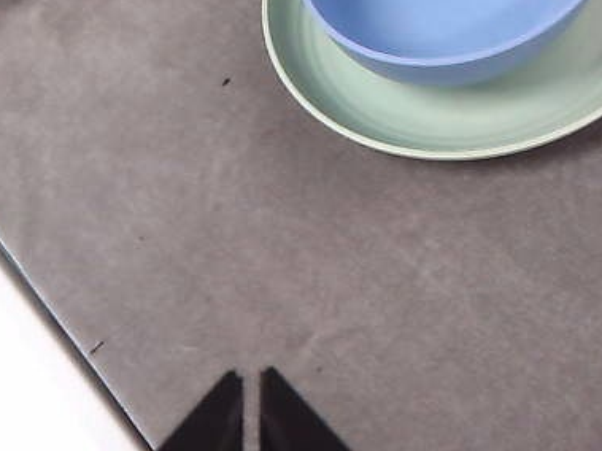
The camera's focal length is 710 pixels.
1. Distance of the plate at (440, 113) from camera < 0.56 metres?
Yep.
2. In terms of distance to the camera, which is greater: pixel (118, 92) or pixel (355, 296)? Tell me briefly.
When pixel (118, 92) and pixel (355, 296) are compared by camera distance, the farther is pixel (118, 92).
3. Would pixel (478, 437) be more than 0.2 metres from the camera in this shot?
Yep.
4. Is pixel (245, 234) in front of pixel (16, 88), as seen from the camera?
Yep.
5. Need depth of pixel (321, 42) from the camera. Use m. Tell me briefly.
From the lens, pixel (321, 42) is about 0.381 metres away.
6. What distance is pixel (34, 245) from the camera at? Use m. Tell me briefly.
Pixel (34, 245) has a depth from the camera of 0.382 metres.
